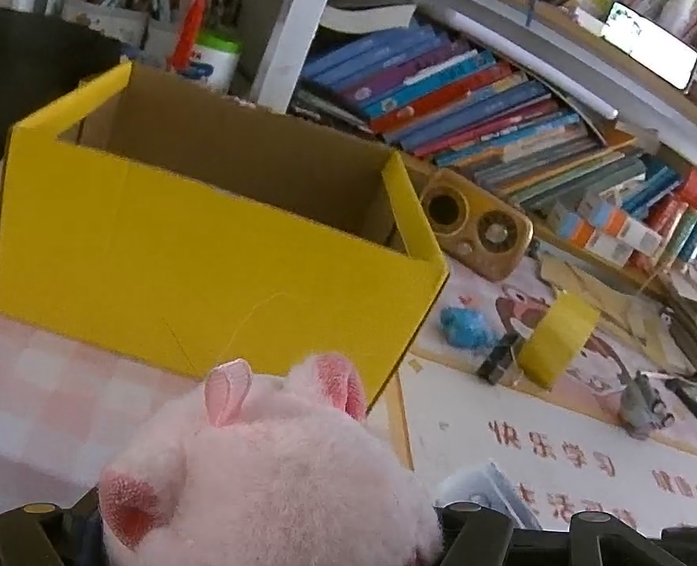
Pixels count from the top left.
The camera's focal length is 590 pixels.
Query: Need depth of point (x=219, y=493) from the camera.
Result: 3.6 inches
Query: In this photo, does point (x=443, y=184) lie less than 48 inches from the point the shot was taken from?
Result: yes
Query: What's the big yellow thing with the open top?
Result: a cardboard box
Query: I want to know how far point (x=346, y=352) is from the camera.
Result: 12.9 inches
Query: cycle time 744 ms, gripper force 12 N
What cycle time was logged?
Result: 744 ms
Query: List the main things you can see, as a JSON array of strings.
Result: ["pink plush toy", "yellow box", "books", "wooden object with two round parts", "blue crumpled item", "yellow block-like item", "small grey toy"]
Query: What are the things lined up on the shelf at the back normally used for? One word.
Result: reading
